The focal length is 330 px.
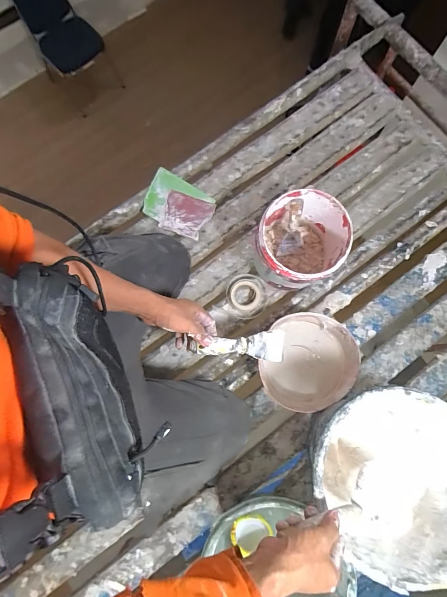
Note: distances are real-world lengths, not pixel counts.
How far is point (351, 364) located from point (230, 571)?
47.0cm

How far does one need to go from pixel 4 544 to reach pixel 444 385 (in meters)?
0.83

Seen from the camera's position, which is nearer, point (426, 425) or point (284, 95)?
point (426, 425)

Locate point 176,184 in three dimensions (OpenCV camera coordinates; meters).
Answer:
(-0.121, -0.292, 0.847)

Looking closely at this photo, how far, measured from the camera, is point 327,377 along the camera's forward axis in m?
0.73

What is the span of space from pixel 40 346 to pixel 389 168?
2.973ft

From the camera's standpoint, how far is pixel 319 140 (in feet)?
2.89

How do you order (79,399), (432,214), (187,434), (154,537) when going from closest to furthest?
(79,399)
(187,434)
(154,537)
(432,214)

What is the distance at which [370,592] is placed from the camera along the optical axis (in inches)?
80.65

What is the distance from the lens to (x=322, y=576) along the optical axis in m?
0.38

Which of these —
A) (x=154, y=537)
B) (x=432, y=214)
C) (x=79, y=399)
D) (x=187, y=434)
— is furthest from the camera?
(x=432, y=214)

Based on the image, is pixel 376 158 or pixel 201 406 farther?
pixel 376 158

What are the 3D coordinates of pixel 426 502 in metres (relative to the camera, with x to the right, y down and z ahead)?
(0.362, 0.365, 0.593)

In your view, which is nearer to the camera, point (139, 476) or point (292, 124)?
point (139, 476)

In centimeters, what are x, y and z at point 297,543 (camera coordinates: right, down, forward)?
(8.8, 29.0, 39.3)

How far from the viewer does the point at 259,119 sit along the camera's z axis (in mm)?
887

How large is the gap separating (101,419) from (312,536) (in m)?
0.31

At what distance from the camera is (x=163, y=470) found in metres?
0.52

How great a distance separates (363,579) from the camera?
207.4cm

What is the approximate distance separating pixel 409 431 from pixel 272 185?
2.058 ft

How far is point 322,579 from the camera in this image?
38.2cm

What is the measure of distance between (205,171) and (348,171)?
372mm

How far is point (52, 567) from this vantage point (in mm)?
696
